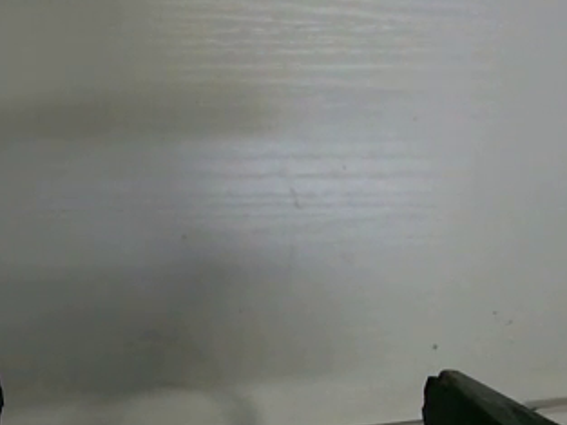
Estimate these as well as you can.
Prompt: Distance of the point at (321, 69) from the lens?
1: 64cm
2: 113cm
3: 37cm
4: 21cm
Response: 4

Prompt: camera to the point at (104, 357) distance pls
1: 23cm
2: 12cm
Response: 1

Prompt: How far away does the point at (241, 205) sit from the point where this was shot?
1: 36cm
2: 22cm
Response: 2

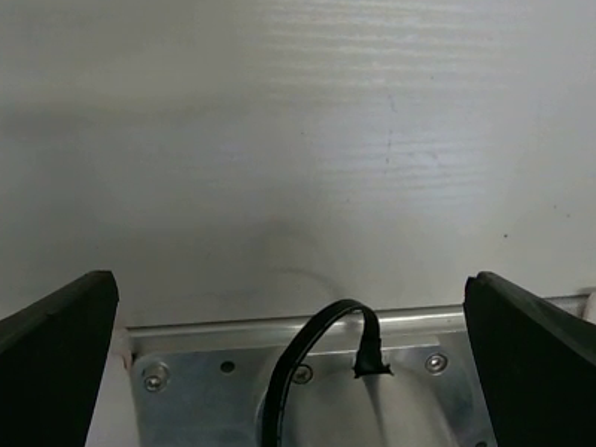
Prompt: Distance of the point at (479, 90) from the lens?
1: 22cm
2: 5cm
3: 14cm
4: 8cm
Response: 1

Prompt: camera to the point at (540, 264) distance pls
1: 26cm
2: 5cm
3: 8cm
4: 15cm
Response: 1

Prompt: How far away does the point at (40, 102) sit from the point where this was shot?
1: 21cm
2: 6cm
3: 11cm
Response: 1

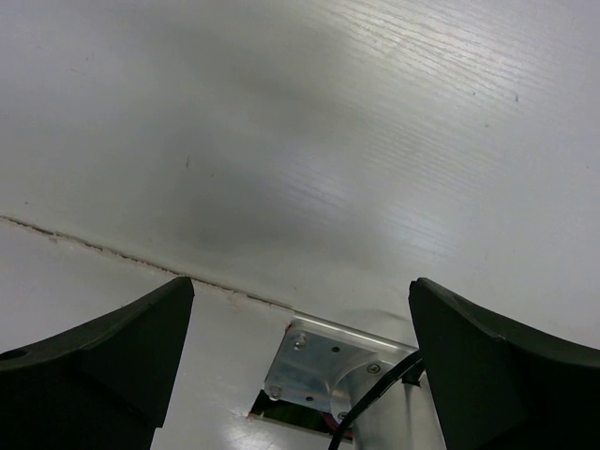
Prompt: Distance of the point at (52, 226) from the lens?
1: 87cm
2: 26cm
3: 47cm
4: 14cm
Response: 2

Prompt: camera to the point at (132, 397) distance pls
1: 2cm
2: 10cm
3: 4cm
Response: 2

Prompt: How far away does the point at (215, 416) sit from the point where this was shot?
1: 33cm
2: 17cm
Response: 1

